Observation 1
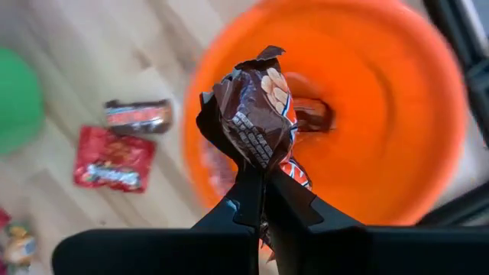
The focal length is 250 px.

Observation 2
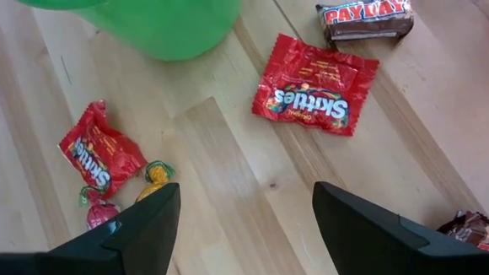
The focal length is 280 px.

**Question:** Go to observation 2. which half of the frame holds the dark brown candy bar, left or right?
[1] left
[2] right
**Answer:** [2] right

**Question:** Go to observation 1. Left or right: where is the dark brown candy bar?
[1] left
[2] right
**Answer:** [1] left

